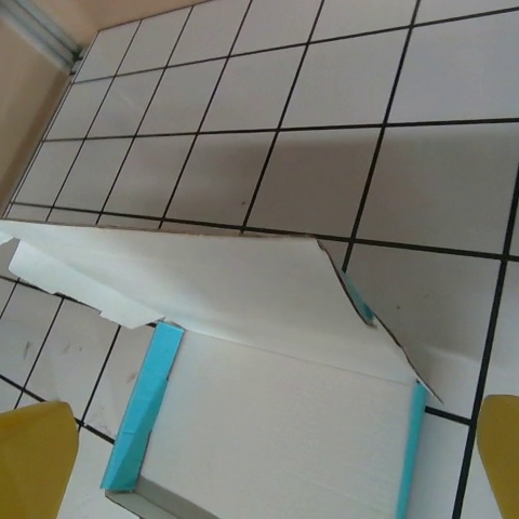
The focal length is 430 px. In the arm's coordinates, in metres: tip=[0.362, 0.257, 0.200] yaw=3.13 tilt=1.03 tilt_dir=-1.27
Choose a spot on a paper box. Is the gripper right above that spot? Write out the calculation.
Paper box: pixel (282, 410)
Where the gripper would land: (427, 461)
Gap right in the picture ≈ -0.088 m
Gap up in the picture ≈ 0.036 m
Picture right, in the arm's axes = (cos(yaw), sin(yaw)) = (cos(3.13), sin(3.13)) = (-1.000, 0.012)
Picture up, in the arm's axes = (-sin(yaw), cos(yaw)) = (-0.012, -1.000)
Move = gap right · picture right + gap up · picture up = -0.088 · (-1.000, 0.012) + 0.036 · (-0.012, -1.000) = (0.088, -0.037) m
New position = tip + move = (0.362, 0.257) + (0.088, -0.037) = (0.450, 0.220) m
Distance to move = √(0.088² + (-0.037)²) = 0.095 m
Lined up (within 0.02 m)? 0.095 ≥ 0.02, so no
